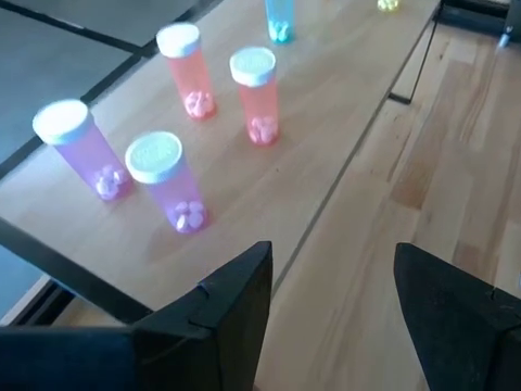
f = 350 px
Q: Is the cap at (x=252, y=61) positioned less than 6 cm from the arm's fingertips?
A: no
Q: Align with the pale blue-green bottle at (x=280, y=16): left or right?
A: left
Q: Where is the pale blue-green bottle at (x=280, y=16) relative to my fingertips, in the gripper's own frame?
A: left: 3.5 cm, up: 9.9 cm, forward: 23.7 cm
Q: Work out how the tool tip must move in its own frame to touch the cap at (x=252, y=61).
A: left: 4.3 cm, up: 6.1 cm, forward: 12.0 cm
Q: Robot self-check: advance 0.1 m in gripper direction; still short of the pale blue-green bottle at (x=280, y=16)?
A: yes
